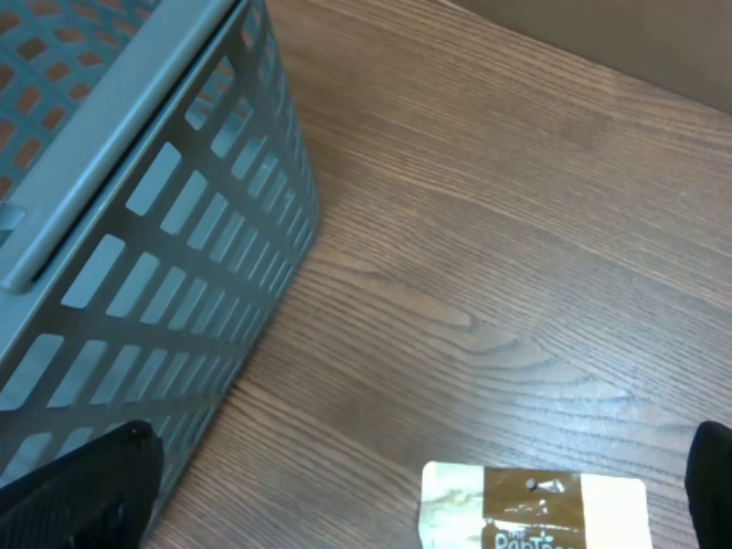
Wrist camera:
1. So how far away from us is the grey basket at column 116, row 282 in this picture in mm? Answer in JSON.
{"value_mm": 165}
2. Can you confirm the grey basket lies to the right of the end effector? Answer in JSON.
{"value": false}
